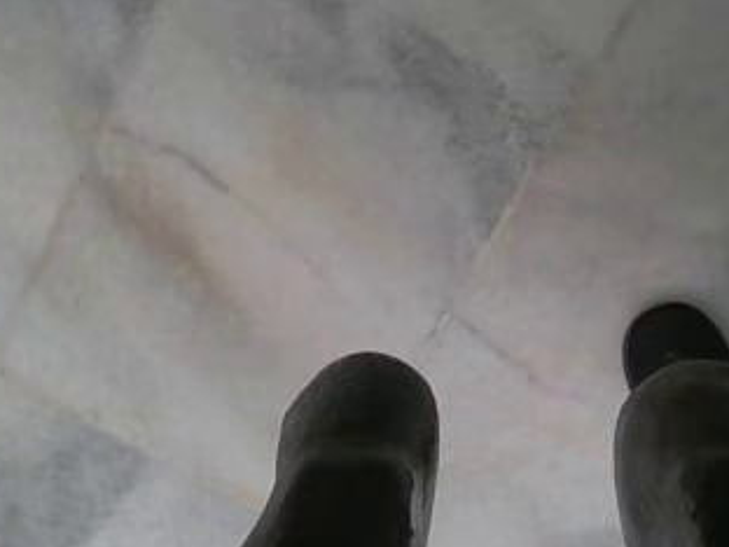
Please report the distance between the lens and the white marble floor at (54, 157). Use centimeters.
About 68.6 centimeters.
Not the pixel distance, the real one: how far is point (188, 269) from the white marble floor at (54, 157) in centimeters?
About 12.2 centimeters.
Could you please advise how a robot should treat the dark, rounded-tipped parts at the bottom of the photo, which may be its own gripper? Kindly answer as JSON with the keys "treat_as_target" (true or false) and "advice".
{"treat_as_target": false, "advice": "Treat them as likely parts of the gripper, do not try to grasp them, and keep them from scraping the surface ahead."}
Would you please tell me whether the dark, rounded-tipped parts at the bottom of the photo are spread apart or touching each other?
The left and right ones are spread apart
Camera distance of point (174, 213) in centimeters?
About 66.3 centimeters.
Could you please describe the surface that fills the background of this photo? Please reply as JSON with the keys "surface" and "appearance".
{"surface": "marble-like stone floor", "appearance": "pale grey-white with darker grey patches, faint pinkish-brown tints and thin lines"}
